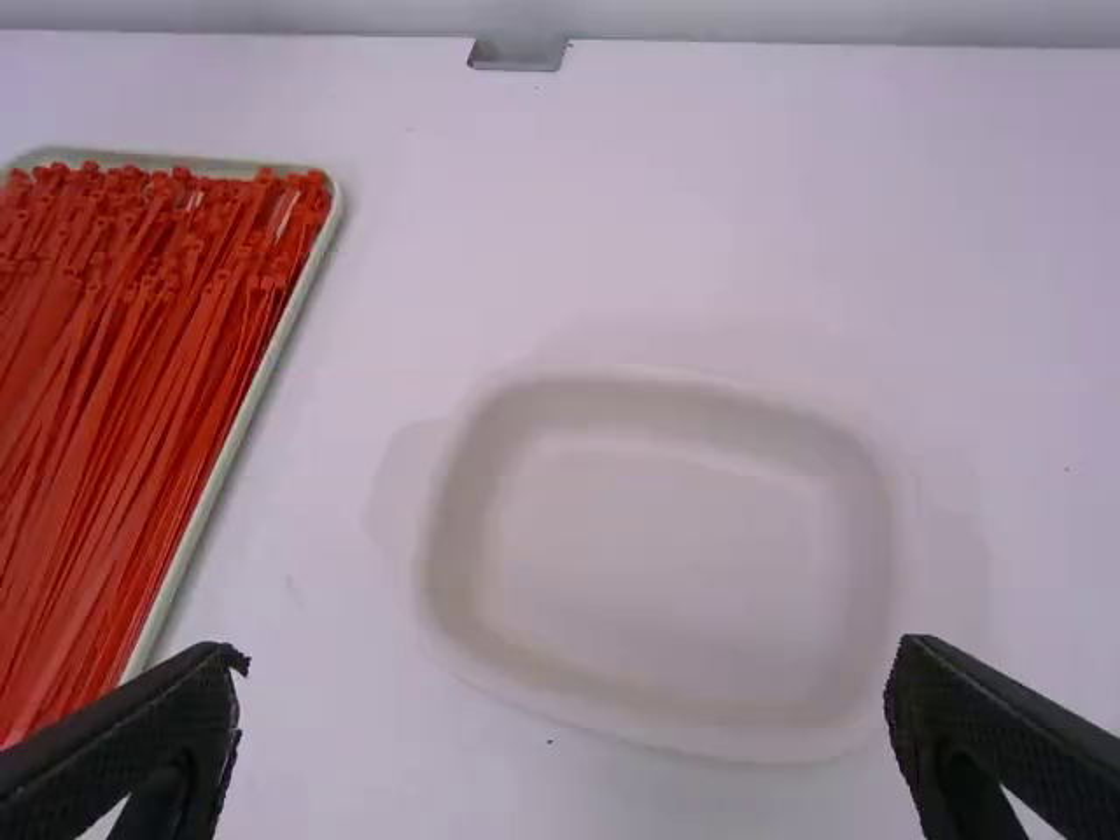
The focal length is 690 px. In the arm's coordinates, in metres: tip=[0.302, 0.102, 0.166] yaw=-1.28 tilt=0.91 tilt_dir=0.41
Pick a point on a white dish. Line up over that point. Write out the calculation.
White dish: pixel (662, 555)
Going straight down, the gripper lands at: (638, 724)
Error right in the image ≈ 0.011 m
Error up in the image ≈ 0.070 m
Image right, in the arm's axes = (cos(yaw), sin(yaw)) = (cos(-1.28), sin(-1.28)) = (0.287, -0.958)
Image up, in the arm's axes = (-sin(yaw), cos(yaw)) = (0.958, 0.287)
Move = error right * image right + error up * image up = 0.011 * (0.287, -0.958) + 0.070 * (0.958, 0.287) = (0.070, 0.010) m
Goal = tip + move = (0.302, 0.102) + (0.070, 0.010) = (0.372, 0.112) m
Length of the move = sqrt(0.070^2 + 0.010^2) = 0.071 m
Lined up already (within 0.02 m)? 0.071 >= 0.02, so no
